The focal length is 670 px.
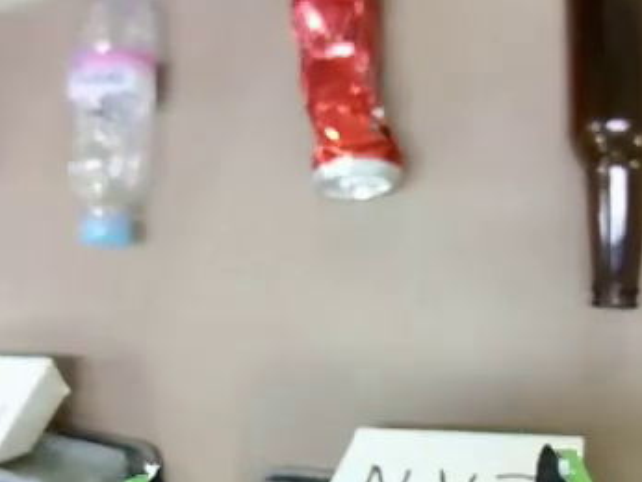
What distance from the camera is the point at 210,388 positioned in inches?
16.69

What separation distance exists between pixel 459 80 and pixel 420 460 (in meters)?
0.217

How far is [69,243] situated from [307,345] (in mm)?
195

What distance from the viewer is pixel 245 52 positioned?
0.432 metres

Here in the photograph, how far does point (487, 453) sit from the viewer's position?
325 mm

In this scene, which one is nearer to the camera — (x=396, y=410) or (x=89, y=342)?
(x=396, y=410)

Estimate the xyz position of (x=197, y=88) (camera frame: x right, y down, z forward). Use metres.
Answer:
(-0.082, -0.104, 0.442)

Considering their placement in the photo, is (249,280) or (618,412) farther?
(249,280)

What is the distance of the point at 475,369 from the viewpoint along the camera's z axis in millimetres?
372

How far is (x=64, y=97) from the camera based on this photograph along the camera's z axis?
0.479 meters

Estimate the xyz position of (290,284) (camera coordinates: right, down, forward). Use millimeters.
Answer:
(-19, 26, 411)

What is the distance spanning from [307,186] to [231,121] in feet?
0.227

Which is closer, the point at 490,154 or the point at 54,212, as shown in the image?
the point at 490,154

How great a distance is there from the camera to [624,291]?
0.317 metres

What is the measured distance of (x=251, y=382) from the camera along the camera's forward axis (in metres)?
0.415

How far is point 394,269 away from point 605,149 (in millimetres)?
140

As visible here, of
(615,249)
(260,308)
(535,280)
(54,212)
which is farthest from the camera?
(54,212)

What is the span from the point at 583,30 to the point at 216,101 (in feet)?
0.766

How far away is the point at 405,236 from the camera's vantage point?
1.282 feet

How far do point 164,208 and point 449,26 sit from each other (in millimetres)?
217

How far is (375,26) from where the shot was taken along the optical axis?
37.8 cm

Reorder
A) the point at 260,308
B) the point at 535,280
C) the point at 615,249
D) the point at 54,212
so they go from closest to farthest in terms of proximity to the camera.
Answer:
the point at 615,249, the point at 535,280, the point at 260,308, the point at 54,212

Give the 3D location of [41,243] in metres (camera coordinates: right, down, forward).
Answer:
(-0.208, -0.002, 0.476)
